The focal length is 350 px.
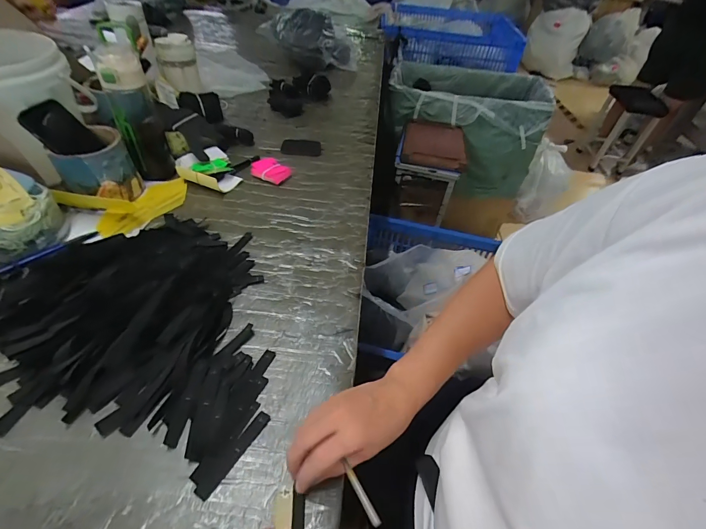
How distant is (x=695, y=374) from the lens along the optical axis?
0.510 feet

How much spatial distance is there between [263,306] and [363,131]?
59.0 cm

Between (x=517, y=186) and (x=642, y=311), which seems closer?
(x=642, y=311)

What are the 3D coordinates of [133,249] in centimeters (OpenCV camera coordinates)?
(-32.3, -2.2, 51.3)

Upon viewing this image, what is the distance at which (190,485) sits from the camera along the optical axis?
33.2 centimetres

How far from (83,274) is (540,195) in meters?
1.925

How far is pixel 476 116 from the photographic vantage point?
1.416 m

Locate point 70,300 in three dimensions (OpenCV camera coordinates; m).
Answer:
(-0.361, 0.046, 0.445)

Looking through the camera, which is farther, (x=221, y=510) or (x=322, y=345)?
(x=322, y=345)

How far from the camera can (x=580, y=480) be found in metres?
0.174

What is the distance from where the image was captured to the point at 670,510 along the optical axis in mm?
143

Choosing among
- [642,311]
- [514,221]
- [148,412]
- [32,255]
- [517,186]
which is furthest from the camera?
[514,221]

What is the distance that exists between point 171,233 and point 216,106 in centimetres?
47.2

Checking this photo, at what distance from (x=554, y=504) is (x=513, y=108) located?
1.543 meters

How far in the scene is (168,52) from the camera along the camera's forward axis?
0.766m

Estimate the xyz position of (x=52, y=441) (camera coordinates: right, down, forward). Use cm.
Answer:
(-30.3, 17.9, 35.1)

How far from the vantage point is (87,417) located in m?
0.366

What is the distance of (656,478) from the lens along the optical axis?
0.497 ft

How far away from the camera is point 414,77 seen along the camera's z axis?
5.164 feet

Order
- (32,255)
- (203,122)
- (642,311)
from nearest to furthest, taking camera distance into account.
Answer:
1. (642,311)
2. (32,255)
3. (203,122)

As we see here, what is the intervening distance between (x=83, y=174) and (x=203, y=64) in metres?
0.655

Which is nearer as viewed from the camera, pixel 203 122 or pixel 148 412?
pixel 148 412

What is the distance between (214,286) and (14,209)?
0.948 feet
